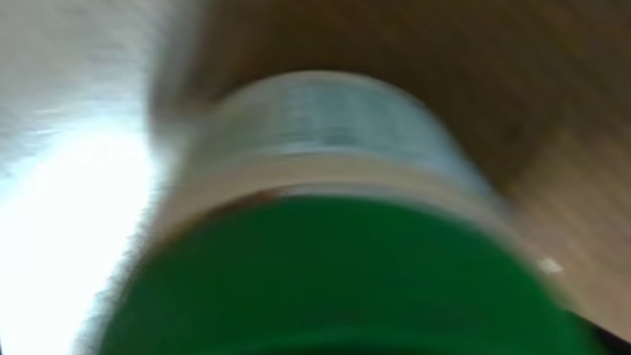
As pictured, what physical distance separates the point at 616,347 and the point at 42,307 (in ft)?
0.427

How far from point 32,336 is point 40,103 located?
69 mm

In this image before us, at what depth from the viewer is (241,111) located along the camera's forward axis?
0.107 metres

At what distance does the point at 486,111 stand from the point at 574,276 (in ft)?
0.164

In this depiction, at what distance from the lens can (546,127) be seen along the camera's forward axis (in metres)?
0.127

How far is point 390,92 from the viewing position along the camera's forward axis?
11.7cm

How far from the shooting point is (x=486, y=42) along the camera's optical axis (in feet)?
0.389

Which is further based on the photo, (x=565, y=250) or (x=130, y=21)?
(x=565, y=250)

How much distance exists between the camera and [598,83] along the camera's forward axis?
123mm

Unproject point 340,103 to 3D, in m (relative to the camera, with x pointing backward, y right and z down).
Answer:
(-0.103, 0.004, -0.014)

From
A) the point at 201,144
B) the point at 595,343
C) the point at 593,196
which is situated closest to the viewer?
the point at 595,343

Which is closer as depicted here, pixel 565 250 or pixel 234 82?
pixel 234 82

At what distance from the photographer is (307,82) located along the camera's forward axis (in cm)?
11.3

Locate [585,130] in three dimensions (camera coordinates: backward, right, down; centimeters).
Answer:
(-12.8, 5.8, -1.0)

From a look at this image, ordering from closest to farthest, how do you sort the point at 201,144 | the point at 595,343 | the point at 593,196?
the point at 595,343 < the point at 201,144 < the point at 593,196

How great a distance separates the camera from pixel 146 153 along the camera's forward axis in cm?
12.7

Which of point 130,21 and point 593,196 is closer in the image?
point 130,21

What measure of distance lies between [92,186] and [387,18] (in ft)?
0.255

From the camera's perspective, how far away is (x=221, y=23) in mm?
115

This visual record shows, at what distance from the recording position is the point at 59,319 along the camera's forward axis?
0.147m

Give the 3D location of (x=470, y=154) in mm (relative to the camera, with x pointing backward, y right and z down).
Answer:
(-130, 34, -5)

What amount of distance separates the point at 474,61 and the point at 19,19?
0.318 ft

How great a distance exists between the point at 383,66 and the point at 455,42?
0.050 ft
